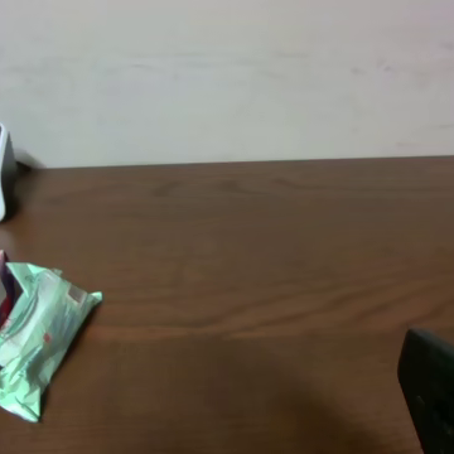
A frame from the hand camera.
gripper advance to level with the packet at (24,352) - 13.3 centimeters
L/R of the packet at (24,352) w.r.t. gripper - left
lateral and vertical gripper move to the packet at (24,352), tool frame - 10.4 centimeters left; 11.3 centimeters down
